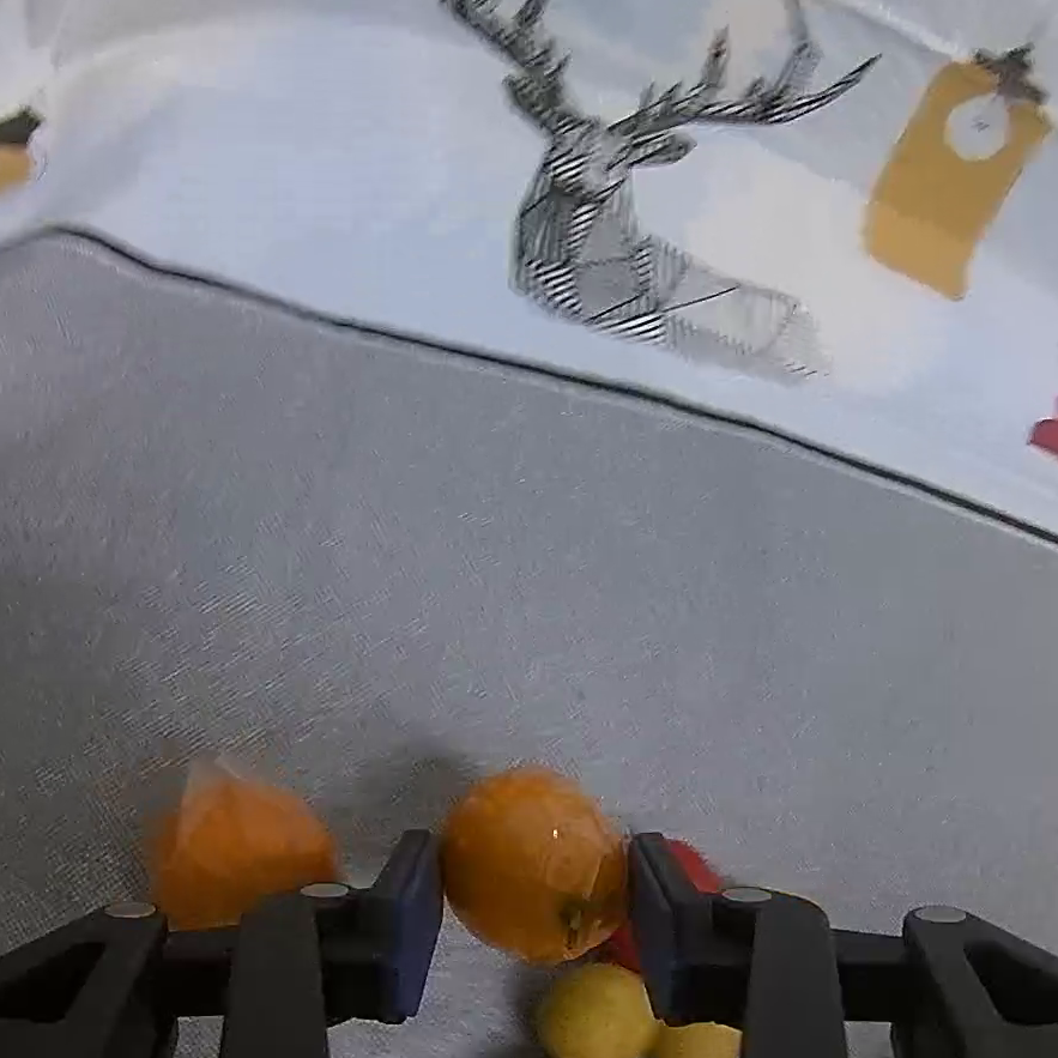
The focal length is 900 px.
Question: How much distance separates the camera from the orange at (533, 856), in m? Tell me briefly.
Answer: Measured from the camera, the orange at (533, 856) is 0.143 m away.

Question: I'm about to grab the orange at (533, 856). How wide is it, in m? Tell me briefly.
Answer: The orange at (533, 856) is roughly 0.030 m across.

